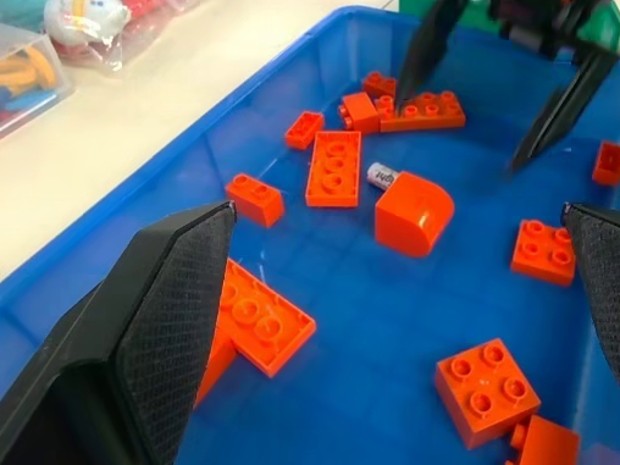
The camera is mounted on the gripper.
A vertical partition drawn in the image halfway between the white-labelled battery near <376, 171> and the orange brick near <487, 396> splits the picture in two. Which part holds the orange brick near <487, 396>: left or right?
Right.
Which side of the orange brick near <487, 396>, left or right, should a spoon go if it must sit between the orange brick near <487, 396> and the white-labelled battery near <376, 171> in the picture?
Left.
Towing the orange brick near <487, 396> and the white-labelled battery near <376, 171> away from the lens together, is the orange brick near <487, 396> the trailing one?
Yes.
